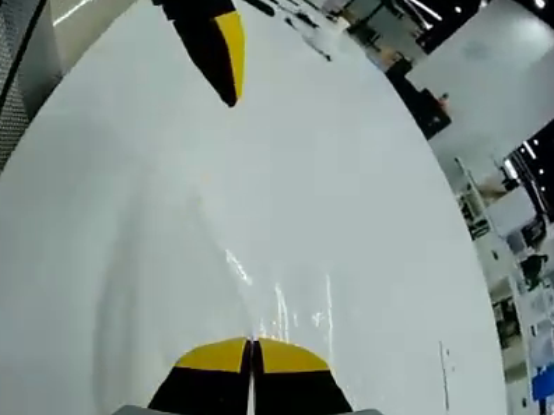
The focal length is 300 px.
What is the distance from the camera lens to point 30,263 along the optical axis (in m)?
0.12

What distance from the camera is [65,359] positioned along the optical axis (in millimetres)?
115

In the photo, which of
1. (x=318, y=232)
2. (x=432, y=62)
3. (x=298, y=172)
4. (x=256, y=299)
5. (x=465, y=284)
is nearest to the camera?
(x=256, y=299)

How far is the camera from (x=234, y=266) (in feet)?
0.74

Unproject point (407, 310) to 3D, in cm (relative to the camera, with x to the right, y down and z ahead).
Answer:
(18.8, 14.7, 37.3)

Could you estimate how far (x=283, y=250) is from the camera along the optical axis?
10.64 inches

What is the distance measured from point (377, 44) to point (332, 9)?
1113 millimetres

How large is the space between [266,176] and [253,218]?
61 millimetres

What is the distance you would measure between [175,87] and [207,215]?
154 mm

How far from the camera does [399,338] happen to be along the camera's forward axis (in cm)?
32.7

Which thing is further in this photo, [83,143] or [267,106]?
[267,106]

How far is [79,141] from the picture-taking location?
182 millimetres

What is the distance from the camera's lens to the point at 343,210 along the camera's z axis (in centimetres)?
37.7

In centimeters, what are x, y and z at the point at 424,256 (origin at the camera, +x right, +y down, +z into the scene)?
(28.1, 9.4, 50.6)

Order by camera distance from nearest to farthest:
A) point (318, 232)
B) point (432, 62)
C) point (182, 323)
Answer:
1. point (182, 323)
2. point (318, 232)
3. point (432, 62)

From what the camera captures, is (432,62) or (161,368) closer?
(161,368)

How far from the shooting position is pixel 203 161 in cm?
25.9

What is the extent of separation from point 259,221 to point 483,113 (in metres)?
2.60

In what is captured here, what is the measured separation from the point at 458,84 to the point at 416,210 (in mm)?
2357

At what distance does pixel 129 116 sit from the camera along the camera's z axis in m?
0.23

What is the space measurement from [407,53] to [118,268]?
583.8cm

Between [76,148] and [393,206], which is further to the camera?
[393,206]

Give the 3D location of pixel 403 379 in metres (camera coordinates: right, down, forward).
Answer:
(0.161, 0.213, 0.297)
